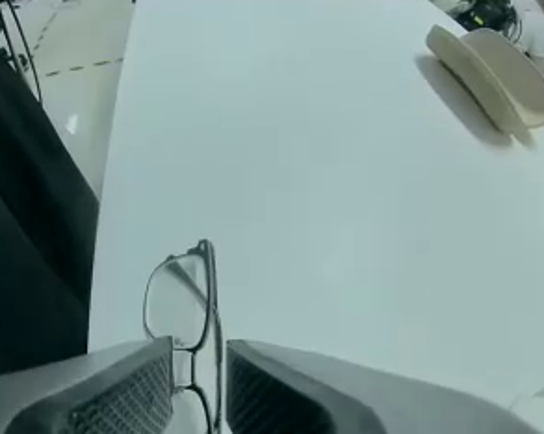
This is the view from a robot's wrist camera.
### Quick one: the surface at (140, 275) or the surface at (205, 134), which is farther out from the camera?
the surface at (205, 134)

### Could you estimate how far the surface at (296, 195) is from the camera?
20.8 cm

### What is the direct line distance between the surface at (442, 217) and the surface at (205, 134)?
20.5 cm

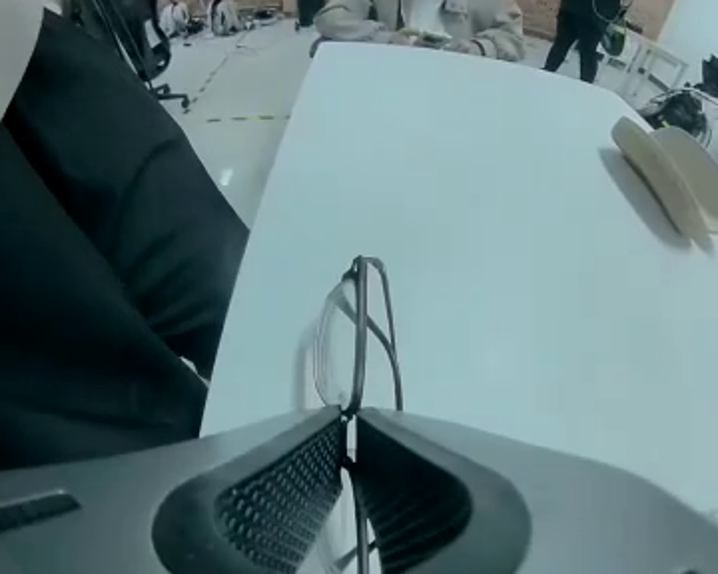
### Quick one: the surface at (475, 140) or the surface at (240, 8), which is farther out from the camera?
the surface at (240, 8)

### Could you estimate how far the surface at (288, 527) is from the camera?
7.6 cm

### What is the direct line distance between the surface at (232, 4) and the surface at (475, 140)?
428.7 cm

